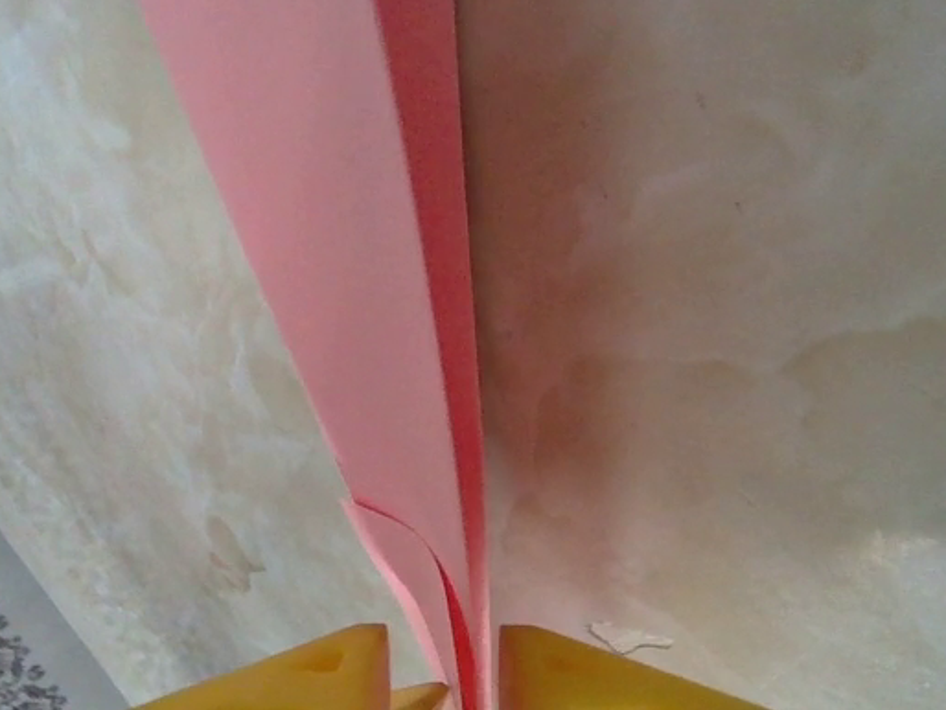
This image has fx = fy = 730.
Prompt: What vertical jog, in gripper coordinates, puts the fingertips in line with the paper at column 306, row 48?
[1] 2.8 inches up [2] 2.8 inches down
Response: [1] 2.8 inches up

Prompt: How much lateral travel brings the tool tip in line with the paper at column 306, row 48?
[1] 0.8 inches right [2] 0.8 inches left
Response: [2] 0.8 inches left

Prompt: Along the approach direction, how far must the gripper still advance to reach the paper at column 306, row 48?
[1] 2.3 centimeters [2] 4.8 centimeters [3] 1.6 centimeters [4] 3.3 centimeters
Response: [2] 4.8 centimeters

